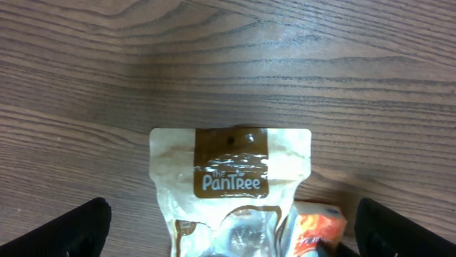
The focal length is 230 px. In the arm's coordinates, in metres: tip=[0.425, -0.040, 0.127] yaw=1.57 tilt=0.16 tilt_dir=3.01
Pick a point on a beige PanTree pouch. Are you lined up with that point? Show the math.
Beige PanTree pouch: at (229, 172)
Going straight down, the gripper lands at: (225, 124)
Gap right in the picture ≈ 0.003 m
Gap up in the picture ≈ -0.040 m
Picture right, in the arm's axes = (cos(yaw), sin(yaw)) = (cos(1.57), sin(1.57)) = (0.001, 1.000)
Picture up, in the arm's axes = (-sin(yaw), cos(yaw)) = (-1.000, 0.001)
Move = gap right × picture right + gap up × picture up = 0.003 × (0.001, 1.000) + (-0.040) × (-1.000, 0.001) = (0.040, 0.003) m
New position = tip + move = (0.425, -0.040) + (0.040, 0.003) = (0.465, -0.037) m
Distance to move = √(0.040² + 0.003²) = 0.040 m
Lined up (within 0.02 m)? 0.040 ≥ 0.02, so no
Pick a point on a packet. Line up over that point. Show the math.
Packet: at (315, 223)
Going straight down, the gripper lands at: (225, 124)
Gap right in the picture ≈ 0.090 m
Gap up in the picture ≈ -0.096 m
Picture right, in the arm's axes = (cos(yaw), sin(yaw)) = (cos(1.57), sin(1.57)) = (0.001, 1.000)
Picture up, in the arm's axes = (-sin(yaw), cos(yaw)) = (-1.000, 0.001)
Move = gap right × picture right + gap up × picture up = 0.090 × (0.001, 1.000) + (-0.096) × (-1.000, 0.001) = (0.096, 0.090) m
New position = tip + move = (0.425, -0.040) + (0.096, 0.090) = (0.521, 0.050) m
Distance to move = √(0.096² + 0.090²) = 0.132 m
Lined up to begin with (within 0.02 m)? 0.132 ≥ 0.02, so no
